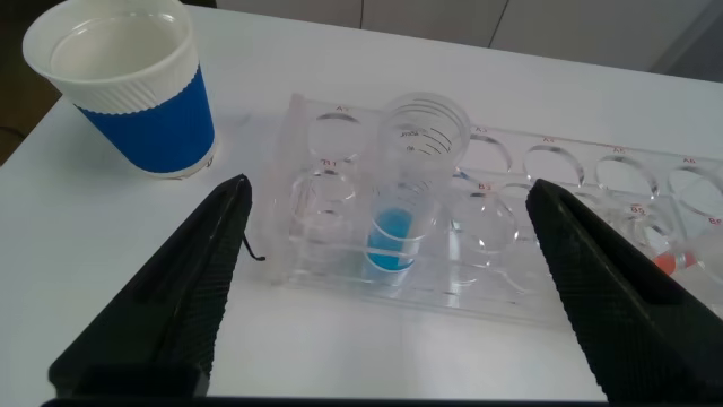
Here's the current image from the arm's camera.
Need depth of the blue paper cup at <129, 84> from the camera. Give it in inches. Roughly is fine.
About 7 inches

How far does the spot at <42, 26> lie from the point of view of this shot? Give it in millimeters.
About 178 millimeters

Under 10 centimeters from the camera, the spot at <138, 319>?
Yes

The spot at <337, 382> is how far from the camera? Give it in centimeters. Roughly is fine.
About 18 centimeters

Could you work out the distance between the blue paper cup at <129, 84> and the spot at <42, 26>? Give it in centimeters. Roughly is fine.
About 6 centimeters

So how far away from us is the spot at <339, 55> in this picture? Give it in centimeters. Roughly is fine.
About 31 centimeters

